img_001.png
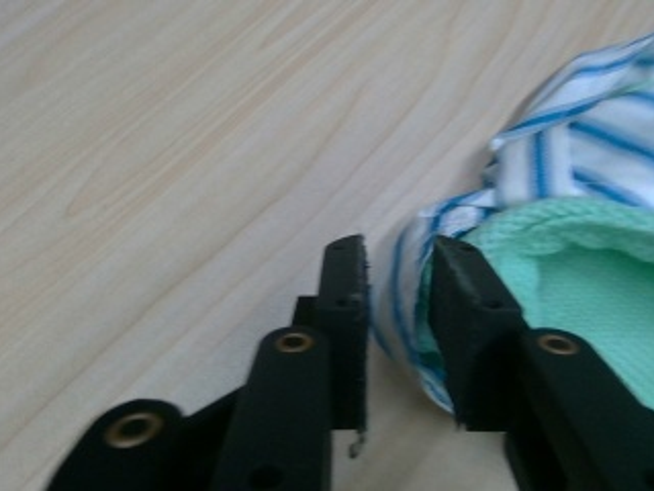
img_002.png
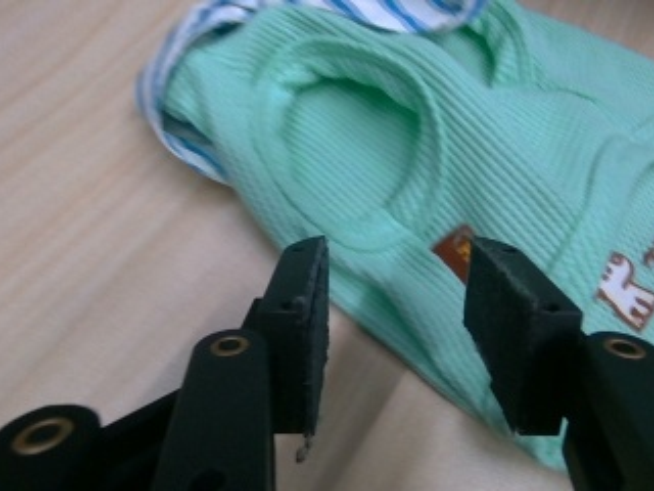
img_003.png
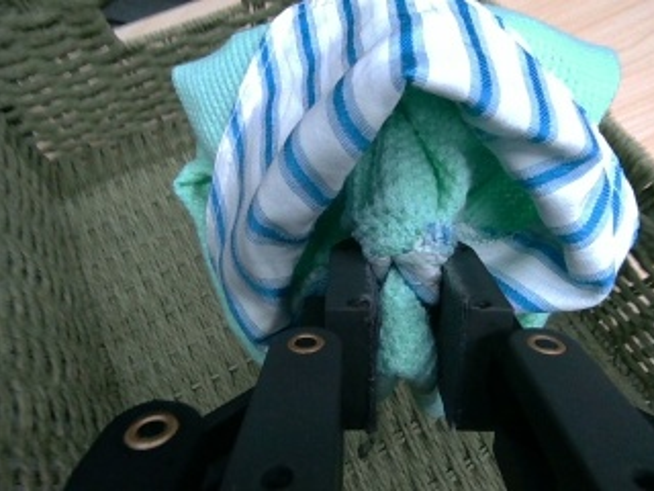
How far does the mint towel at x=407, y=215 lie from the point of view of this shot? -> ~0.091 metres
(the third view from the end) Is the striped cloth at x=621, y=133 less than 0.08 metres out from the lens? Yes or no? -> no
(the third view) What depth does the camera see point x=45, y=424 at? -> ~0.187 metres
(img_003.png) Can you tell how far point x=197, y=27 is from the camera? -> ~0.289 metres
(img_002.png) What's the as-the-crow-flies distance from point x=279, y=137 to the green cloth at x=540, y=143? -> ~0.093 metres
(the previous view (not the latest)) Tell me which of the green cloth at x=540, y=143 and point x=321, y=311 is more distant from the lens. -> the green cloth at x=540, y=143
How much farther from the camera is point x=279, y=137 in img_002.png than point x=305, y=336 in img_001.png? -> 0.083 metres
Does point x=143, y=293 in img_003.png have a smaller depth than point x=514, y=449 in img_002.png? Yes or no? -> no
